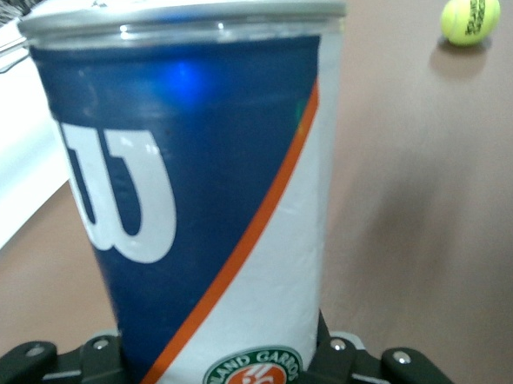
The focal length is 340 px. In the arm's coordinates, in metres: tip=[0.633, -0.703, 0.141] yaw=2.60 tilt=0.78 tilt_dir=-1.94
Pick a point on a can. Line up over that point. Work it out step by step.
Can: pixel (194, 110)
Going straight down, the gripper lands at: (234, 324)
Offset right in the image ≈ 0.024 m (measured parallel to the ground, though from here the point appears left of the landing spot)
Offset up in the image ≈ -0.007 m (measured parallel to the ground, though from here the point appears above the landing spot)
Image right, in the arm's axes = (cos(yaw), sin(yaw)) = (cos(2.60), sin(2.60)) = (-0.857, 0.516)
Image up, in the arm's axes = (-sin(yaw), cos(yaw)) = (-0.516, -0.857)
Move = offset right × image right + offset up × image up = 0.024 × (-0.857, 0.516) + (-0.007) × (-0.516, -0.857) = (-0.017, 0.018) m
Target = tip + move = (0.633, -0.703) + (-0.017, 0.018) = (0.616, -0.685) m
Length of the move = √((-0.017)² + 0.018²) = 0.025 m
Lined up already (within 0.02 m)? 0.025 ≥ 0.02, so no
